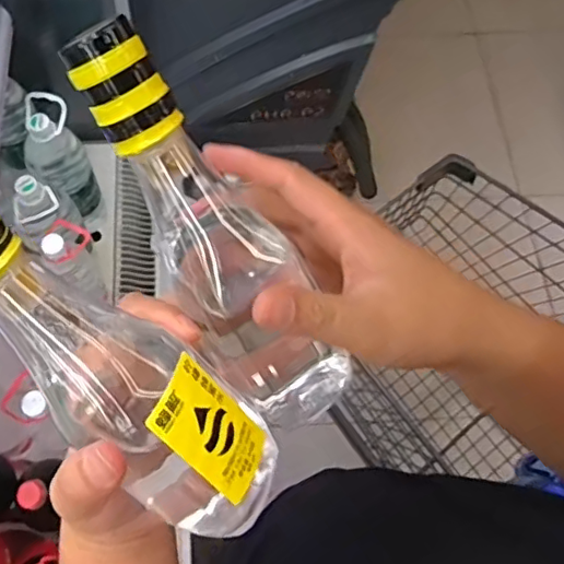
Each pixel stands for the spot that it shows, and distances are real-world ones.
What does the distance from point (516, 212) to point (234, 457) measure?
87.7cm

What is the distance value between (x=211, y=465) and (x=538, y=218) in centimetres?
87.9

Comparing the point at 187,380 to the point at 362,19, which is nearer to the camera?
the point at 187,380

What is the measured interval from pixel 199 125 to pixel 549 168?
1.29 meters

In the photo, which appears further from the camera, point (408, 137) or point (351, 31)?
point (408, 137)

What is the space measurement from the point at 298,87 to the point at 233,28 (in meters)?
0.25

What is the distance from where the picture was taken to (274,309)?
262 mm

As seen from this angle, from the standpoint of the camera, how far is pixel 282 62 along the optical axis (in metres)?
1.18

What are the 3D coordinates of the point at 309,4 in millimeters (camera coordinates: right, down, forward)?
(49, -488, 1060)

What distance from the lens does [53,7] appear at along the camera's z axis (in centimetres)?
107.7

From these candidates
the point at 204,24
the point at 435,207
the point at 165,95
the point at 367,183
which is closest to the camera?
the point at 165,95

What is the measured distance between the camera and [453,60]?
2026mm

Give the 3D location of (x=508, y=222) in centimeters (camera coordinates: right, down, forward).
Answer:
(37.5, -10.2, 107.2)

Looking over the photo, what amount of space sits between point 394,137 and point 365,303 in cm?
189.8

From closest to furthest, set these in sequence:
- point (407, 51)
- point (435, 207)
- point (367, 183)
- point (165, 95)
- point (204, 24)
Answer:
point (165, 95), point (204, 24), point (435, 207), point (367, 183), point (407, 51)

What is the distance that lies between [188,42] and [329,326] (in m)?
0.92

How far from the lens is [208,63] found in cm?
112.4

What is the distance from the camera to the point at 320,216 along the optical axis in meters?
0.30

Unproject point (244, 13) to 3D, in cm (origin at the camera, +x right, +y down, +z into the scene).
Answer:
(-6.6, -47.1, 104.5)

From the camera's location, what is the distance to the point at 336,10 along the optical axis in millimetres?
1078

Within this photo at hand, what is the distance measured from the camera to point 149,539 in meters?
0.35

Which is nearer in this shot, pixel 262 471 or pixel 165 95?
pixel 165 95

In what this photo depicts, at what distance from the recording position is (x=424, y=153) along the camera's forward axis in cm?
208.4
